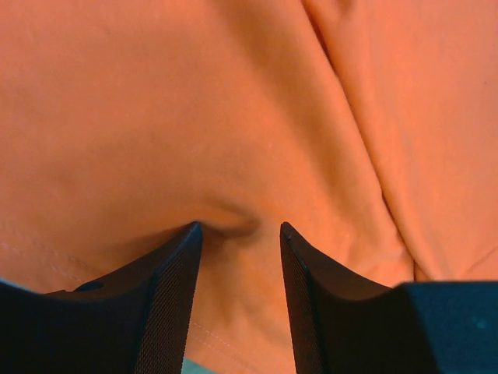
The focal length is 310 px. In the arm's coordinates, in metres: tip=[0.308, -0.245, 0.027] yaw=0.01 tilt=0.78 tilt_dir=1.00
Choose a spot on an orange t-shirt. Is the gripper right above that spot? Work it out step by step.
Orange t-shirt: pixel (338, 118)
Spot straight below the gripper: (235, 227)
Gap right in the image: about 0.057 m
Gap up in the image: about 0.051 m
Image right, in the arm's axes = (cos(yaw), sin(yaw)) = (cos(0.01), sin(0.01)) = (1.000, 0.010)
Image up, in the arm's axes = (-sin(yaw), cos(yaw)) = (-0.010, 1.000)
Move = gap right * image right + gap up * image up = 0.057 * (1.000, 0.010) + 0.051 * (-0.010, 1.000) = (0.056, 0.052) m
Target = tip + move = (0.308, -0.245) + (0.056, 0.052) = (0.364, -0.193) m
Length of the move = sqrt(0.056^2 + 0.052^2) = 0.076 m
Lined up (within 0.02 m)? 0.076 >= 0.02, so no
